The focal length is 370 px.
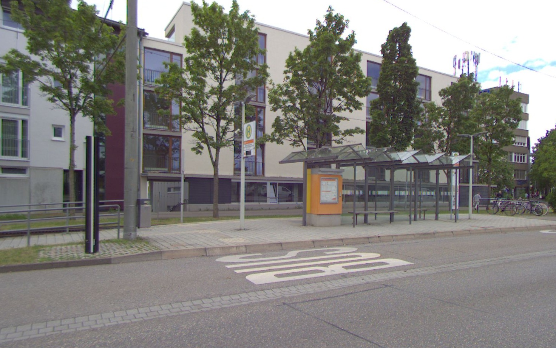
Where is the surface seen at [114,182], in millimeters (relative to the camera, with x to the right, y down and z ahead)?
(-10100, 535, 22983)

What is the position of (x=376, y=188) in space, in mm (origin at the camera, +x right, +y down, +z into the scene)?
(4019, 573, 15229)

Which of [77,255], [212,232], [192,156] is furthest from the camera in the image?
[192,156]

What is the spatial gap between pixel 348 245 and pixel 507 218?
38.9 ft

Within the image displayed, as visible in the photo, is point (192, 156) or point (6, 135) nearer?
point (6, 135)

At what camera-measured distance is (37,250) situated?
758 centimetres

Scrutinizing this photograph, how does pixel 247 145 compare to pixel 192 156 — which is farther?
pixel 192 156

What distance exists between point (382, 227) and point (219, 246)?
6.25m

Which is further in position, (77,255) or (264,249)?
(264,249)

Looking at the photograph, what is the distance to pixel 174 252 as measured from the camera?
26.2 feet

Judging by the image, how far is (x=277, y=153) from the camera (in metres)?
29.3

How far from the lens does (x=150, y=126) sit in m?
24.5

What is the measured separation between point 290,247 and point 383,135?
17677 mm

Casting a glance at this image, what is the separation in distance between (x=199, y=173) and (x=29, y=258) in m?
17.9

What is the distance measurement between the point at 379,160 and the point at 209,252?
26.7 ft

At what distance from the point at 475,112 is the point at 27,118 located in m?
33.0

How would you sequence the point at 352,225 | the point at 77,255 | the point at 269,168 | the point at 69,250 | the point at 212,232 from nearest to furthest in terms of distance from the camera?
the point at 77,255 < the point at 69,250 < the point at 212,232 < the point at 352,225 < the point at 269,168

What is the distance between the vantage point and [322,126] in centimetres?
2234

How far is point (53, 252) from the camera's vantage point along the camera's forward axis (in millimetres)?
7469

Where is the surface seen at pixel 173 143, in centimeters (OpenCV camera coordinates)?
(-760, -212, 2707)

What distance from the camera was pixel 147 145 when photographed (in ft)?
87.8

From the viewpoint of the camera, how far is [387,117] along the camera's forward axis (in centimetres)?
2532

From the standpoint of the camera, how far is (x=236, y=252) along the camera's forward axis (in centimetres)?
836
